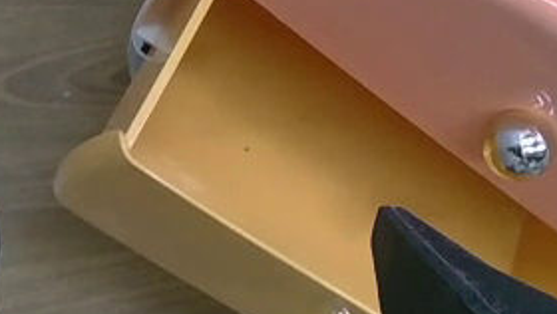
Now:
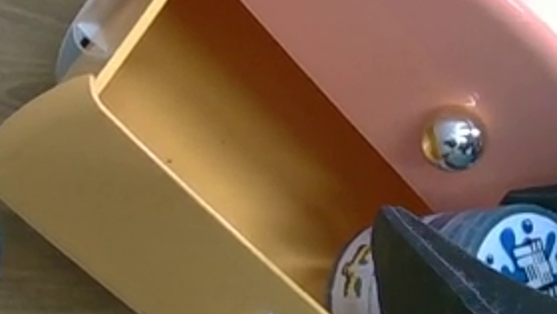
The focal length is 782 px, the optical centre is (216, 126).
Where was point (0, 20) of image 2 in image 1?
[89, 8]
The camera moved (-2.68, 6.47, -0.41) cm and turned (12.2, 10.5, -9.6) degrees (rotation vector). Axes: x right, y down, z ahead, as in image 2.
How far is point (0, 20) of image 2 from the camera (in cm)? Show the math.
Match in image 1: (89, 8)
Lens distortion: small
With the camera's turn undone = (89, 8) rotated by (-12.2, -10.5, 9.6) degrees = (-53, 141)
Shift in y = 141 - 20 = 121 px
Pixels from centre = 141 - 126 = 15 px
Depth = (focal length * move down - pixels from centre * move ahead) / shift = (782 * 6.47 - 15 * (-0.41)) / 121 = (5059.54 - (-6.15)) / 121 = 5065.69 / 121 = 41.9 cm
